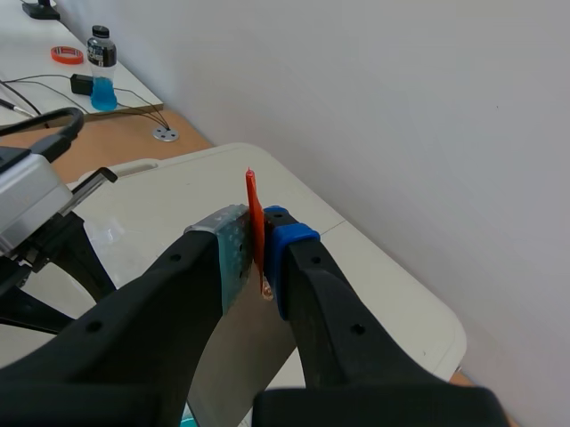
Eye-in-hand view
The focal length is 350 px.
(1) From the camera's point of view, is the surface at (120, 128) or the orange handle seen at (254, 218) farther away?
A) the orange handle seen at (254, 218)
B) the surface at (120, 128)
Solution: B
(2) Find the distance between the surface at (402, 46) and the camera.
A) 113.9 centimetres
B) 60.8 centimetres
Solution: B
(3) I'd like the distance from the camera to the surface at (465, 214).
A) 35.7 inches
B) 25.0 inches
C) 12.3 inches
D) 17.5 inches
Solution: B
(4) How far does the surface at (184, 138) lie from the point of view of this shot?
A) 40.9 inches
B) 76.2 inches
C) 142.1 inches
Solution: A
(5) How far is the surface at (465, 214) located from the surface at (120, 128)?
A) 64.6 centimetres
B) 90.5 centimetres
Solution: B
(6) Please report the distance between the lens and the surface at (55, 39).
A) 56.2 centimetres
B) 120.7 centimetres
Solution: B
